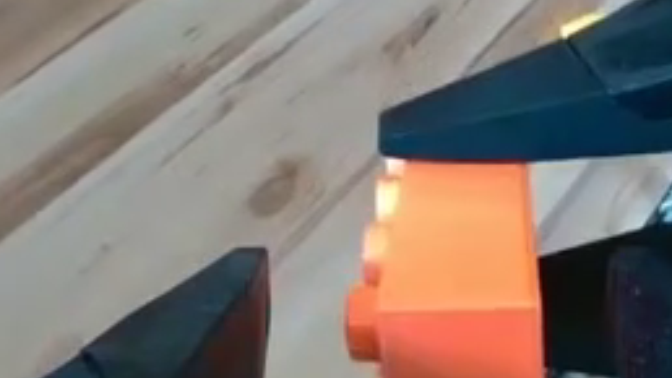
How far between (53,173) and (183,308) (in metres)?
0.26

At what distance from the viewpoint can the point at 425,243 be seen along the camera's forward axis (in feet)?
0.37

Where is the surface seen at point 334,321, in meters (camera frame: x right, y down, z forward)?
(0.000, 0.067, 0.434)

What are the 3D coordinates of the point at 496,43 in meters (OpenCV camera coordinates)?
(0.095, -0.087, 0.496)

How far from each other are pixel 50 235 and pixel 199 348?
10.56 inches

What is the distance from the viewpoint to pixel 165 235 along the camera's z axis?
1.185 feet

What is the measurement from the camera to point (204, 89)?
365 mm

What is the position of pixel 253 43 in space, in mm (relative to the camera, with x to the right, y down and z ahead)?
(-37, -66, 378)

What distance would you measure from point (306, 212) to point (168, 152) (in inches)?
3.27

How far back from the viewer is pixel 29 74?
31.4cm

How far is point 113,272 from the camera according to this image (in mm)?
348

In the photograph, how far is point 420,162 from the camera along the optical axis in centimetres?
13.5

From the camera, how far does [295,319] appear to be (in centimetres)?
41.6

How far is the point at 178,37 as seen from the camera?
1.159 feet

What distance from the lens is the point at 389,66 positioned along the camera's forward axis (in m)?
0.44
